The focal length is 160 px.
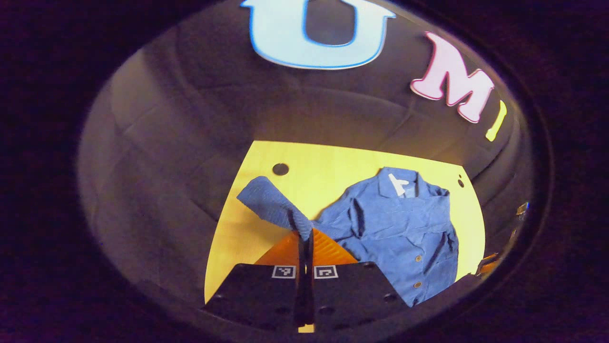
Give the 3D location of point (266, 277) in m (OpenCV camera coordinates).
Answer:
(-0.020, 0.062, 0.062)

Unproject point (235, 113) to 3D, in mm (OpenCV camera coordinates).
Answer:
(-185, -189, 349)

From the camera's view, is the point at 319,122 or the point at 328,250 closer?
the point at 328,250

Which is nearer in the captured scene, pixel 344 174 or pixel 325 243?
pixel 325 243

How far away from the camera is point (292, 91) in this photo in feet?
0.980

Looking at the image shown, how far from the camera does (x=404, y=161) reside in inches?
19.04

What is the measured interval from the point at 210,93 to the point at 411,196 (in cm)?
67.5

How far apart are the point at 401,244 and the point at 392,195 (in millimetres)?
168

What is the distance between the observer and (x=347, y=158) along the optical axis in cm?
49.1

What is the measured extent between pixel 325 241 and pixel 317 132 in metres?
0.370

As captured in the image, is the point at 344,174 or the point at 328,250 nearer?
the point at 328,250

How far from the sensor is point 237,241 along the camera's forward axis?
0.340 meters

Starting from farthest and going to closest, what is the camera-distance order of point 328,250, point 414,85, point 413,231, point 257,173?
point 257,173, point 413,231, point 414,85, point 328,250

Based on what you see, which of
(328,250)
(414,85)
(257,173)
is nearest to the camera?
(328,250)

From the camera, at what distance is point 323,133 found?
1.396ft

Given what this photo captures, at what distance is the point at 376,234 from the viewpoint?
0.324 metres

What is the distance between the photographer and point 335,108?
339 mm

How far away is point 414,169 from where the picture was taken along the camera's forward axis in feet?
1.519

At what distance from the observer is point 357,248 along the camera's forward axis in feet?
1.002

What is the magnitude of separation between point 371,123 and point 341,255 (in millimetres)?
396

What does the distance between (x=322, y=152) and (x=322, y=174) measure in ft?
0.308

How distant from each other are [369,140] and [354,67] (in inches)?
10.47

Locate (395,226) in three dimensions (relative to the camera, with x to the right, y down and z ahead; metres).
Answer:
(0.242, 0.155, 0.333)
